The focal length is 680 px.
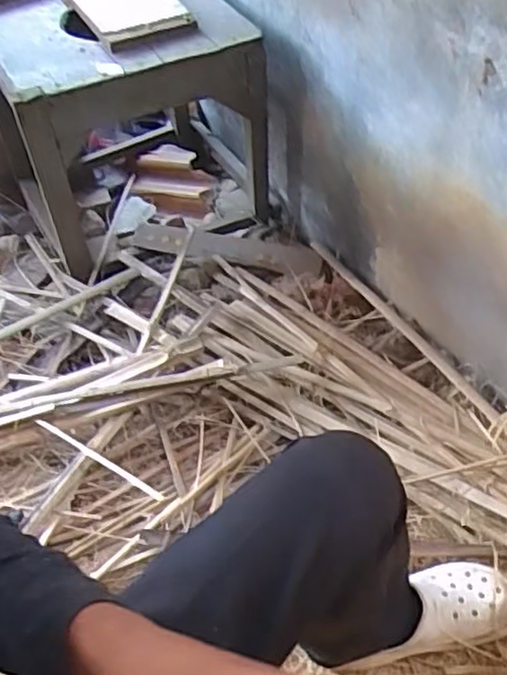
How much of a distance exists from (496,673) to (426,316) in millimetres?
587

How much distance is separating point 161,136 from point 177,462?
0.864 m

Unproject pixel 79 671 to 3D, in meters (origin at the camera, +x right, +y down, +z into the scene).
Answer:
(-0.085, 0.163, 0.326)

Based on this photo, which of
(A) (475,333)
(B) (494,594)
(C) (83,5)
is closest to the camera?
(B) (494,594)

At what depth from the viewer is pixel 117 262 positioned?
52.83 inches

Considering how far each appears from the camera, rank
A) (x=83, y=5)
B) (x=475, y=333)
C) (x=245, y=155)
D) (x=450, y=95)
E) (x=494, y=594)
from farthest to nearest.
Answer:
(x=245, y=155) > (x=83, y=5) > (x=475, y=333) > (x=450, y=95) > (x=494, y=594)

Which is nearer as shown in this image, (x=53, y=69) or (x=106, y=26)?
(x=53, y=69)

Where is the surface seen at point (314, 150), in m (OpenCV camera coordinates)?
(0.114, -0.348, 1.293)

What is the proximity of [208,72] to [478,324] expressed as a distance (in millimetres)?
604

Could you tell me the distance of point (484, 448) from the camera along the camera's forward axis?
980 mm

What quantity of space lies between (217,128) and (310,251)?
1.273ft

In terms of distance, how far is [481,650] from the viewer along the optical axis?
80.5 cm

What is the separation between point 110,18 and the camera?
1250mm

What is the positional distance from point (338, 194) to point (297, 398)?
1.387ft

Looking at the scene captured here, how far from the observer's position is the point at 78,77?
1114 millimetres

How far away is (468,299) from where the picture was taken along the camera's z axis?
105.9 cm

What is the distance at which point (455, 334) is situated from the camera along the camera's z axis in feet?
3.649

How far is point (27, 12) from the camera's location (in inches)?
48.89

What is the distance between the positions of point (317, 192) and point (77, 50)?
19.43 inches

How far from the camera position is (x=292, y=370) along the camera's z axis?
1.098m

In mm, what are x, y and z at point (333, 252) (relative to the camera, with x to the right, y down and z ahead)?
(161, -170, 1369)

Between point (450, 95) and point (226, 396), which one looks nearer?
point (450, 95)

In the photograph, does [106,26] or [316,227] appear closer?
[106,26]
